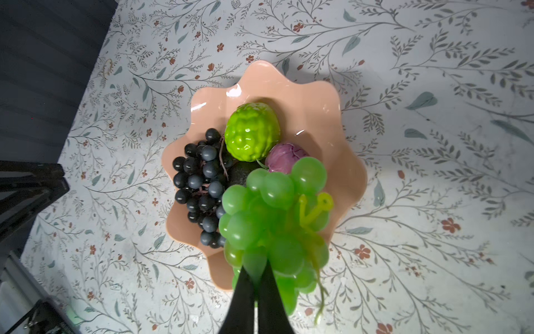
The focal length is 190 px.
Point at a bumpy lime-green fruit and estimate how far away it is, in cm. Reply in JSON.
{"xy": [253, 127], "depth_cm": 21.5}
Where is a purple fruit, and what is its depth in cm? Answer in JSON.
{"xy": [286, 153], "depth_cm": 21.0}
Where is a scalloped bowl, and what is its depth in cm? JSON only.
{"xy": [304, 105], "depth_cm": 23.3}
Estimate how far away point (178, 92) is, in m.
0.37
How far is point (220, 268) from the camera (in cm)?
21.7
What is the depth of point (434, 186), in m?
0.21
